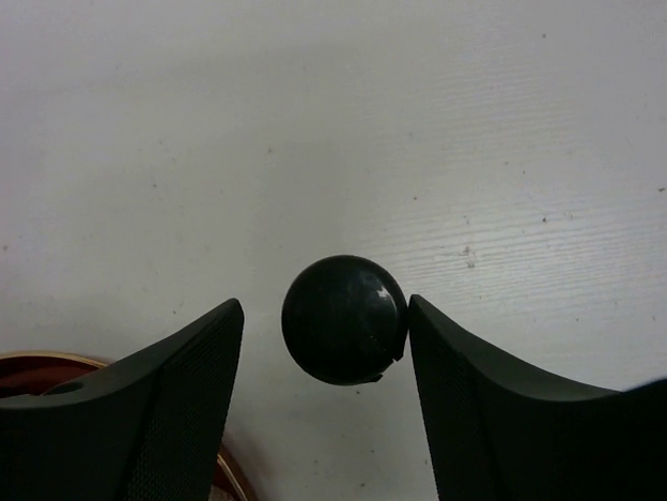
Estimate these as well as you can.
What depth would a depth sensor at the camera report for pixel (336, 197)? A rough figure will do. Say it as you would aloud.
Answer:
twenty-five centimetres
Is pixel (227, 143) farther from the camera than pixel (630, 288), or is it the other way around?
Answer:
pixel (227, 143)
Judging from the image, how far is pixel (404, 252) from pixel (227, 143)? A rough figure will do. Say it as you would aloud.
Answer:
thirteen centimetres
